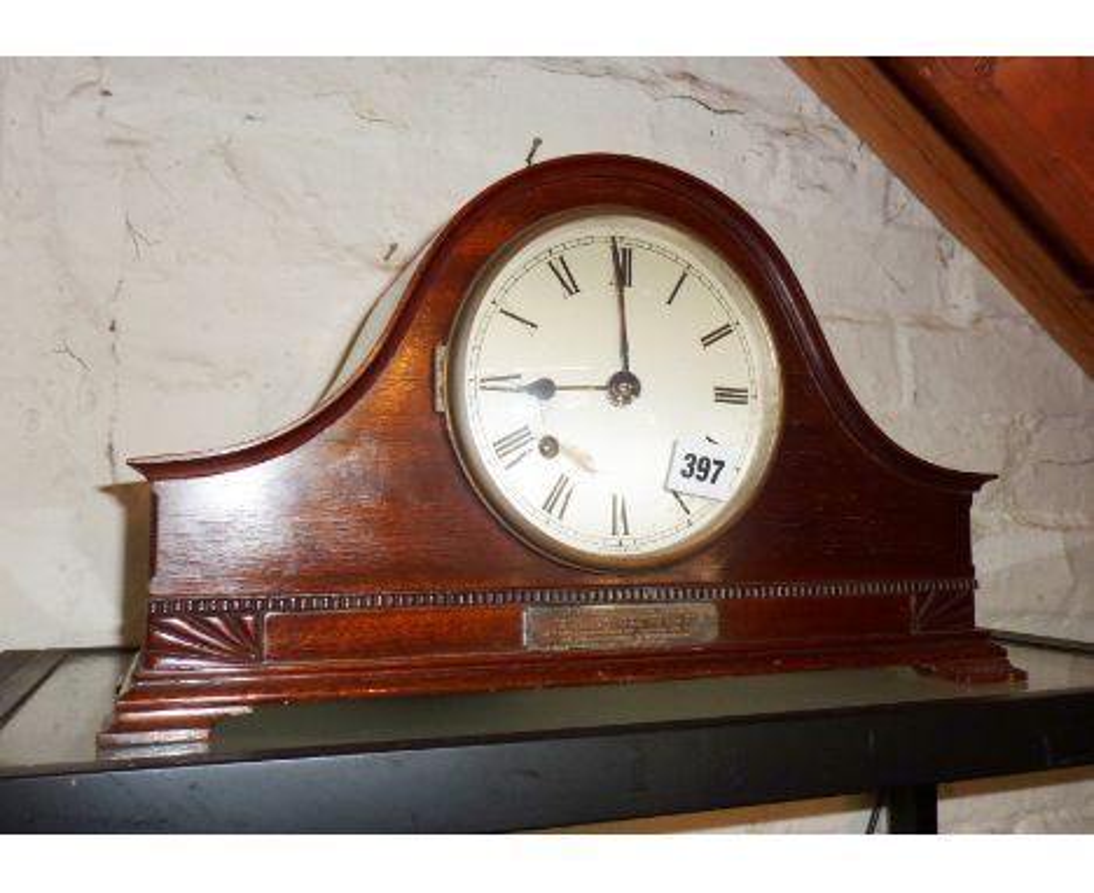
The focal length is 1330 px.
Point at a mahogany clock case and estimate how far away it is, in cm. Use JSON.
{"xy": [480, 597], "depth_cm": 58.6}
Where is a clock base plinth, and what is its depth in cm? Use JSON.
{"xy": [330, 681], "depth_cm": 56.4}
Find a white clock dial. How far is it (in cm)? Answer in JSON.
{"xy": [611, 391], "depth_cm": 61.1}
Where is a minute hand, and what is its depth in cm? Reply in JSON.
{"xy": [622, 305], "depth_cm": 62.2}
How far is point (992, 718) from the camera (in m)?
0.576
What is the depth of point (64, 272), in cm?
75.0
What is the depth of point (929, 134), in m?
0.867
